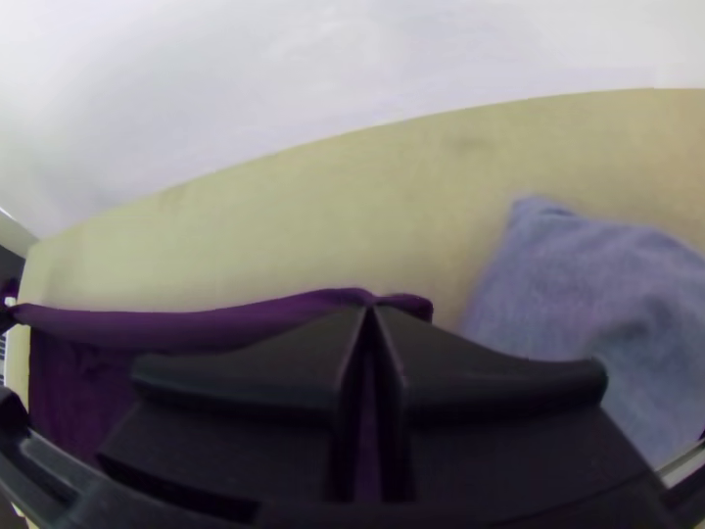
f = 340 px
Prompt: Work out how far pixel 535,107 is from the camera's viewpoint.
[A] 22.7 centimetres
[B] 92.4 centimetres
[C] 36.2 centimetres
[D] 57.8 centimetres
Response: A

Prompt: Pixel 193,94 or pixel 157,305, which one's closer?
[A] pixel 193,94
[B] pixel 157,305
Response: B

Prompt: Work out which of pixel 259,185 and pixel 406,102 is closer to the camera.
[A] pixel 259,185
[B] pixel 406,102
Response: A

